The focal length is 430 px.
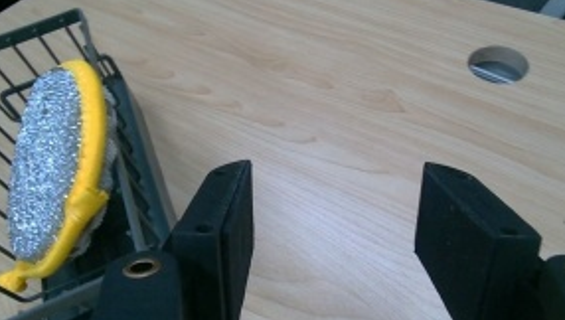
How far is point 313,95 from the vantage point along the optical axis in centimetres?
37.7

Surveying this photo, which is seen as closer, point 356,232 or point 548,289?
point 548,289

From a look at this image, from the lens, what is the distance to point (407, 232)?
0.284 metres

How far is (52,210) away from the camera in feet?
0.667

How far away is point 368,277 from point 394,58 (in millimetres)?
213

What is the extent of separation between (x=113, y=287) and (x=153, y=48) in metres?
0.428

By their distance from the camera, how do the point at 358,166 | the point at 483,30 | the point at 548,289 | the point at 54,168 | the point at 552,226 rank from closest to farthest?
the point at 548,289 < the point at 54,168 < the point at 552,226 < the point at 358,166 < the point at 483,30

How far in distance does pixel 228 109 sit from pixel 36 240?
207 millimetres

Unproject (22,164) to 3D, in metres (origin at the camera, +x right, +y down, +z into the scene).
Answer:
(-0.134, 0.003, 0.227)

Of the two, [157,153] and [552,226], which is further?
[157,153]

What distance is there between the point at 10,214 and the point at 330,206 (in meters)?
0.192

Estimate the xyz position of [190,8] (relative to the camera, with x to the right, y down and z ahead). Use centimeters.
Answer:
(-10.2, -16.9, 49.4)

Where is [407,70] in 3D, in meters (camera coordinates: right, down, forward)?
(0.112, -0.079, 0.380)

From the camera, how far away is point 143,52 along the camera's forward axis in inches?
17.95

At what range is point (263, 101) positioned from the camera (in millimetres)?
382

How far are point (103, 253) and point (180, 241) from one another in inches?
8.95

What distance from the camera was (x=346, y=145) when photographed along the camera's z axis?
1.107ft

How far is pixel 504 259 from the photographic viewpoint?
71 millimetres

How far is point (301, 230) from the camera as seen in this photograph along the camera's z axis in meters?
0.297

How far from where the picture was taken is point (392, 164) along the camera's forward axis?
319mm

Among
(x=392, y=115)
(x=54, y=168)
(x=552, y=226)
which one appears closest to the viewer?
(x=54, y=168)

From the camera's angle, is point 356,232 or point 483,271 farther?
point 356,232

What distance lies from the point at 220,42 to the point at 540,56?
29.9 centimetres
